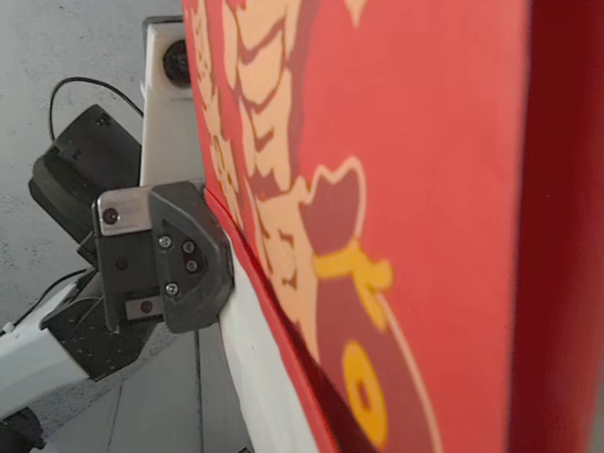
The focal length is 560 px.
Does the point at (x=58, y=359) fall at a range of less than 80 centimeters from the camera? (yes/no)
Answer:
Yes.
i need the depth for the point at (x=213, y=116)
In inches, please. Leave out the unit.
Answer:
6.8
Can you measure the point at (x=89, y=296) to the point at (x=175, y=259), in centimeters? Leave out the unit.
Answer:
15.8
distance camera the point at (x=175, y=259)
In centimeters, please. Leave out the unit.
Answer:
25.6
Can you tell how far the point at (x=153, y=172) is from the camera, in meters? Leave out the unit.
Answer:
0.279
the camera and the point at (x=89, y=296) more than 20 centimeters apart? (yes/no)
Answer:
Yes.
